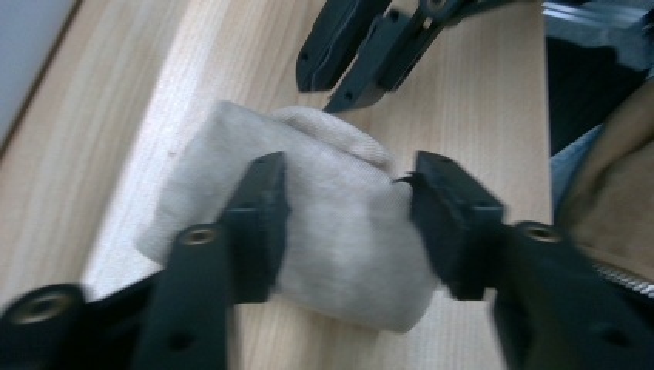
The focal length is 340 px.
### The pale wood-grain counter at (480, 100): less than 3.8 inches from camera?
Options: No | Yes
No

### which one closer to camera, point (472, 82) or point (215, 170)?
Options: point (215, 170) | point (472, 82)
point (215, 170)

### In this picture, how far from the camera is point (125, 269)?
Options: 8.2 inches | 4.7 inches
4.7 inches

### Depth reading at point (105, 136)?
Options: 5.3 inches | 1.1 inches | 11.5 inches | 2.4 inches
5.3 inches

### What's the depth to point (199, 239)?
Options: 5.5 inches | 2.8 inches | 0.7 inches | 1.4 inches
2.8 inches

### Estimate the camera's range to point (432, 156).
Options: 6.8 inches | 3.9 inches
3.9 inches

